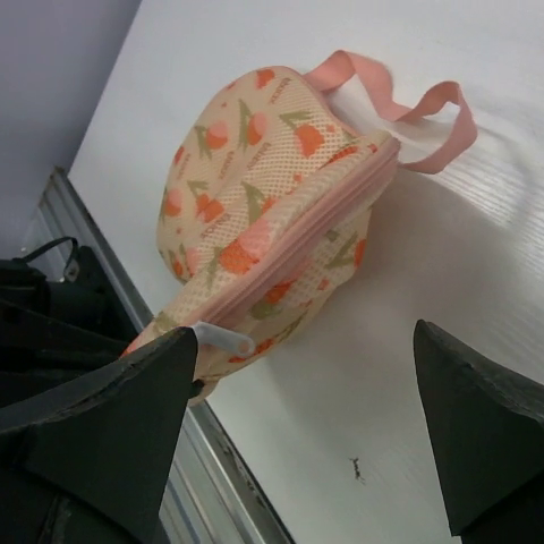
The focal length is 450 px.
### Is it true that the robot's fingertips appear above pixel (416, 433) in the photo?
Yes.

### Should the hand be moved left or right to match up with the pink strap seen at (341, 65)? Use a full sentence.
To grasp the pink strap seen at (341, 65), the jaws have to slide right.

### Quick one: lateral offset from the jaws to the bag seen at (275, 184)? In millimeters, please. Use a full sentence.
The lateral move that lines the hand up with the bag seen at (275, 184) is 20 mm to the left.

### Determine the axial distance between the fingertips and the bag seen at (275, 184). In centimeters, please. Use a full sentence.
Only counting the approach direction, the bag seen at (275, 184) is forward of the fingertip plane by 13.5 cm.

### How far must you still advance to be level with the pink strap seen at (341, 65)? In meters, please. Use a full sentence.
Moving straight along its axis, the tool tip reaches the level of the pink strap seen at (341, 65) after 0.241 m.

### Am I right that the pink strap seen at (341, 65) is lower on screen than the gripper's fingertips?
No.

